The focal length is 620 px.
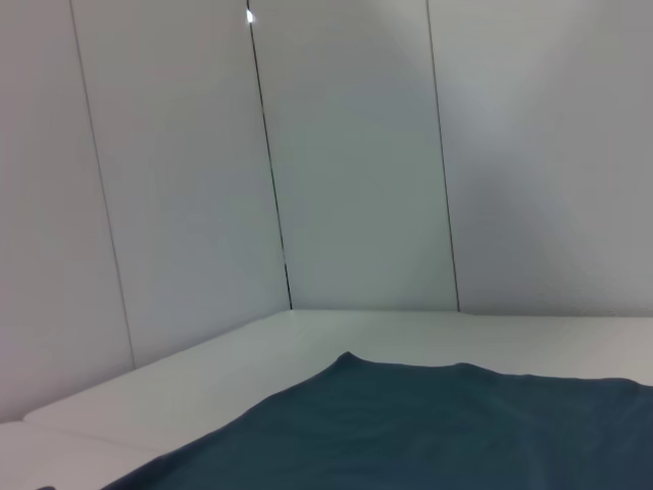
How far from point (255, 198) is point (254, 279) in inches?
6.45

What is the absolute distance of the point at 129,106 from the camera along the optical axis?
1.024 metres

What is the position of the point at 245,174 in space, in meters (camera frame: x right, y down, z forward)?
(-0.174, -0.147, 1.235)

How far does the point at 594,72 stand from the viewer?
2.899 ft

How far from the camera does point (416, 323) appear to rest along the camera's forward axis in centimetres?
105.8

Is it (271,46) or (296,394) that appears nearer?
(296,394)

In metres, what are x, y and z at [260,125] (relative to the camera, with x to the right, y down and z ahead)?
(-0.147, -0.251, 1.269)

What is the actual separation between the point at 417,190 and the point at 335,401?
0.483 metres

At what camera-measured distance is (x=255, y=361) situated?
3.129 ft

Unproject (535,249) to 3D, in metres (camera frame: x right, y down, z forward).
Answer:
(0.322, 0.003, 0.987)

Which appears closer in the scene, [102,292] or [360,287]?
[102,292]

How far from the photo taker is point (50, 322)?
91.8 cm

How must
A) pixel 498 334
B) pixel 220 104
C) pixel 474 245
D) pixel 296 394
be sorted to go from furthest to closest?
pixel 220 104
pixel 474 245
pixel 498 334
pixel 296 394

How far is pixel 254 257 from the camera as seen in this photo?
1252 mm

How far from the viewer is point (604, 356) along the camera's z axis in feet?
2.538

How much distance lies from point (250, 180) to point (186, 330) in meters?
0.328

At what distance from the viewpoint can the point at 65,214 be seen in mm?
937

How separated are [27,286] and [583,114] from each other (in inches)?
32.90

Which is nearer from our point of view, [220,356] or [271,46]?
[220,356]

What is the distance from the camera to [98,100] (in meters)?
0.981

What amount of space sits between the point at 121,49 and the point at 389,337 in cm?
63.7

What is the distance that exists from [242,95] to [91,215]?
410mm

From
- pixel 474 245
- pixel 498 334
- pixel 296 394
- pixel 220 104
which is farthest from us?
pixel 220 104
